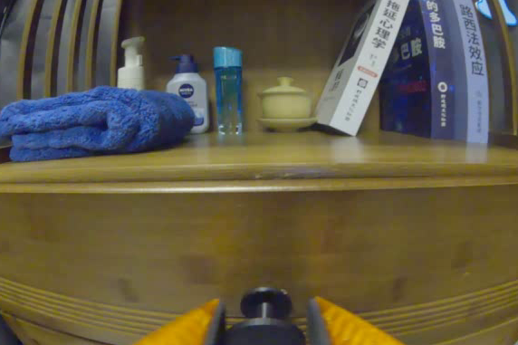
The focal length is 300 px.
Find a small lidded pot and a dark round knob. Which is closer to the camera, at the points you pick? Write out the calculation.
Small lidded pot: at (284, 103), depth ≈ 36.7 cm
Dark round knob: at (264, 326), depth ≈ 11.0 cm
Compare the depths: 11.0 < 36.7
Closer: dark round knob
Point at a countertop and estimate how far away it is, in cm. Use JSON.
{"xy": [271, 161], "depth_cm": 15.1}
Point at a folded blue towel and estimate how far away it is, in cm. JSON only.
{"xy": [91, 123], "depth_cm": 18.9}
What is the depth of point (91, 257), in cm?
14.3
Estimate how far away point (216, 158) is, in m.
0.17
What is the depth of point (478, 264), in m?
0.15
